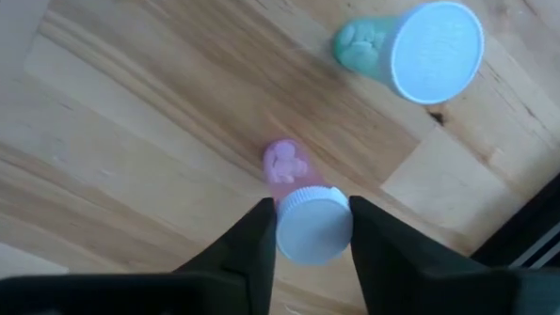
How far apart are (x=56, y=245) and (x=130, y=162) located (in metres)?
0.07

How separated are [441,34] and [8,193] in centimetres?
19.2

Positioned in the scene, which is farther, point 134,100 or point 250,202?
point 250,202

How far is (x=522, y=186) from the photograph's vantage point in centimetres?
18.3

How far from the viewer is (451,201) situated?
18.1 centimetres

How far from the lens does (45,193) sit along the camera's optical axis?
0.491 ft

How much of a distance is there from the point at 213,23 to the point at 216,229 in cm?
10.6

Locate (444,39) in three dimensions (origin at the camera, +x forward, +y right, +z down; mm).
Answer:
(78, 43, -31)

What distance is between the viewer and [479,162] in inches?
6.81

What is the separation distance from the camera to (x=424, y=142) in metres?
0.16

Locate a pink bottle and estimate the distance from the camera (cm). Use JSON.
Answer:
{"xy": [296, 199], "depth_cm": 9.3}

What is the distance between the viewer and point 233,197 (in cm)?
16.3

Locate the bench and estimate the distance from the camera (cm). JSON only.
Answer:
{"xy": [129, 129], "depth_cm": 14.3}

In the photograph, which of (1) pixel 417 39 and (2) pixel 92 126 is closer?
(1) pixel 417 39

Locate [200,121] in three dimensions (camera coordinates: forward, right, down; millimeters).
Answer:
(145, -38, -17)

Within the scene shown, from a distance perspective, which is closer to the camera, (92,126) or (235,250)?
(235,250)

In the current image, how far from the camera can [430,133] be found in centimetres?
16.3

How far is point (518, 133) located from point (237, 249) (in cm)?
18.0

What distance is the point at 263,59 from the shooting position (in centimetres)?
13.8
